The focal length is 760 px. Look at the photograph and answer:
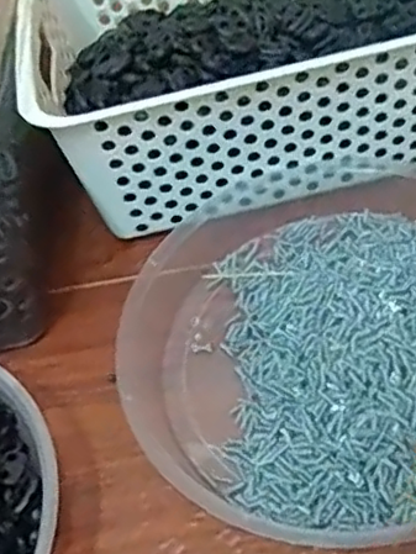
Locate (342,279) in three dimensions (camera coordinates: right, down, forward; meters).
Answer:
(0.075, 0.001, 0.419)

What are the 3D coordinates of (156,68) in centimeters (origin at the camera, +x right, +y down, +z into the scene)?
(-3.2, -13.0, 47.7)

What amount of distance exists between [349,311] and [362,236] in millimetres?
85

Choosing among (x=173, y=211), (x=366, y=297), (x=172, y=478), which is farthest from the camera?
(x=173, y=211)

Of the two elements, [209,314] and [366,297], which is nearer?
[366,297]

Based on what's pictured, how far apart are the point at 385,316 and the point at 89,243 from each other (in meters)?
0.21

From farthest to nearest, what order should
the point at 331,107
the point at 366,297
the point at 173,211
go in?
the point at 173,211 → the point at 331,107 → the point at 366,297

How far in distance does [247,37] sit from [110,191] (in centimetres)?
12.9

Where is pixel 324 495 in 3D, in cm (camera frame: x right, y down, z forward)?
(5.5, 10.3, 35.4)

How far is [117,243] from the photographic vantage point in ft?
1.65

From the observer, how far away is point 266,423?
1.280 ft

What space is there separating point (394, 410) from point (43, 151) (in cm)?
31.9

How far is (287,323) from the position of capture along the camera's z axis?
0.42 m

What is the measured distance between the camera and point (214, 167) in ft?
1.52

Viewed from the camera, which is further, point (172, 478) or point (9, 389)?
point (9, 389)

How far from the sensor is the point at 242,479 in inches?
14.88

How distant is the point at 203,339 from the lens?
440mm

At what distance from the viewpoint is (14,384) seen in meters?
0.40

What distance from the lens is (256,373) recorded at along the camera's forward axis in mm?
414

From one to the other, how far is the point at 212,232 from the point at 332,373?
165mm

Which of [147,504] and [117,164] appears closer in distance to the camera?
[147,504]

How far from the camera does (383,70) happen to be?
42.4 centimetres

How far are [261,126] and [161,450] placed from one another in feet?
0.65
